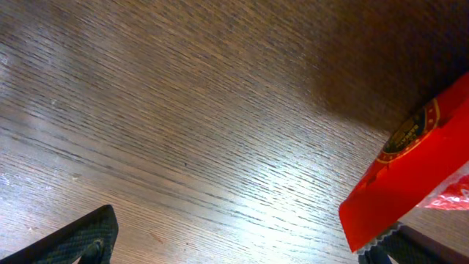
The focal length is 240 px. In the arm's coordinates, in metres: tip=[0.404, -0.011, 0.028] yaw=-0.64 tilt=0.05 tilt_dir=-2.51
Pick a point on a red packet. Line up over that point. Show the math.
Red packet: at (415, 176)
Spot straight below the gripper: (234, 161)
Gap right in the picture: about 0.055 m
Gap up in the picture: about 0.030 m, ignoring height (the point only appears below the landing spot because of the viewpoint)
Picture right, in the arm's axes = (cos(yaw), sin(yaw)) = (cos(-0.64), sin(-0.64)) = (0.802, -0.597)
Picture up, in the arm's axes = (-sin(yaw), cos(yaw)) = (0.597, 0.802)
Move = gap right * picture right + gap up * picture up = 0.055 * (0.802, -0.597) + 0.030 * (0.597, 0.802) = (0.062, -0.009) m
New position = tip + move = (0.404, -0.011) + (0.062, -0.009) = (0.466, -0.020) m
Distance to move = sqrt(0.062^2 + (-0.009)^2) = 0.063 m
Lined up before the move (within 0.02 m)? 0.063 >= 0.02, so no
